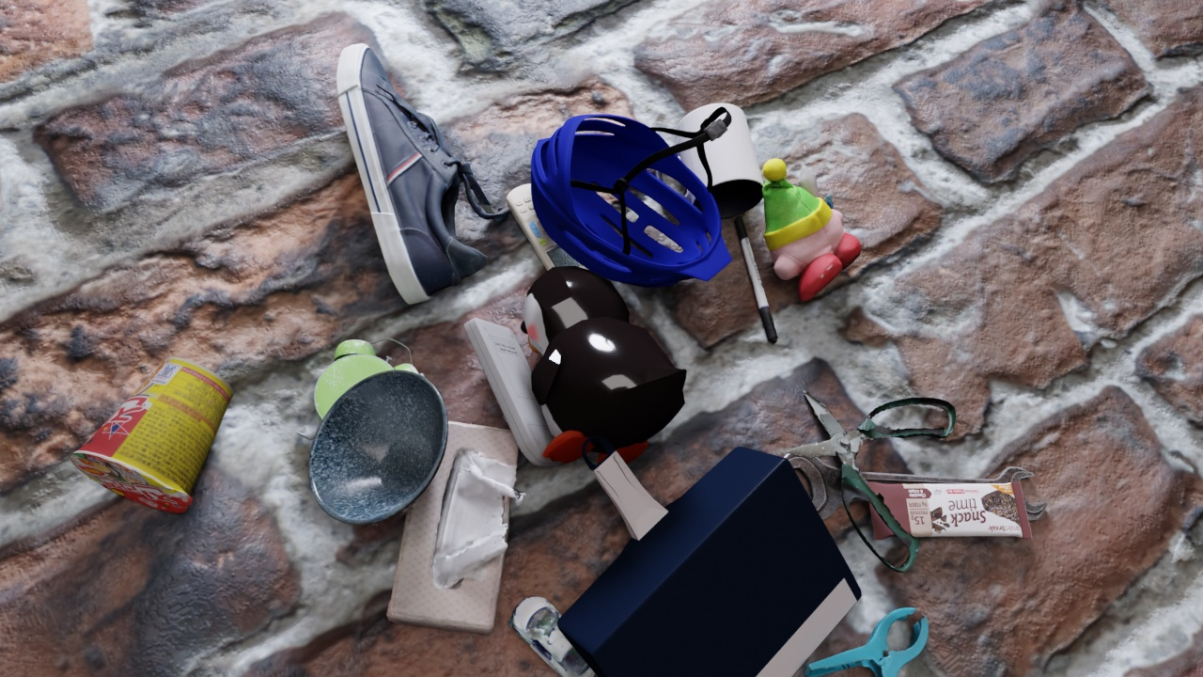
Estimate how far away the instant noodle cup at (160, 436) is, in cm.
75.6
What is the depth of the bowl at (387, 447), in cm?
74.4
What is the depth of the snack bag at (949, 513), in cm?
82.8
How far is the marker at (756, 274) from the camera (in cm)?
92.1
